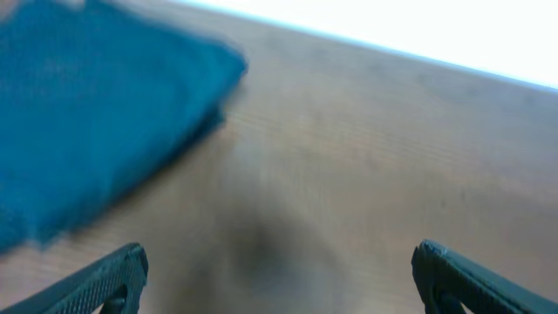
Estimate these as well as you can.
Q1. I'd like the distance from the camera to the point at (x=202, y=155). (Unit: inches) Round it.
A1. 12 inches

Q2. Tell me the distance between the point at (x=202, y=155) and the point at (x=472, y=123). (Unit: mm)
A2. 437 millimetres

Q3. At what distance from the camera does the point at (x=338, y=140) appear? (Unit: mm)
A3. 373 millimetres

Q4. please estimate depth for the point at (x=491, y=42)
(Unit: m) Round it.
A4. 0.57 metres

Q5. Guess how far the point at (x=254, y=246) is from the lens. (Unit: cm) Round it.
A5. 26 centimetres

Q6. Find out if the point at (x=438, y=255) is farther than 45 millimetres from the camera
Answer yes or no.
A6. yes

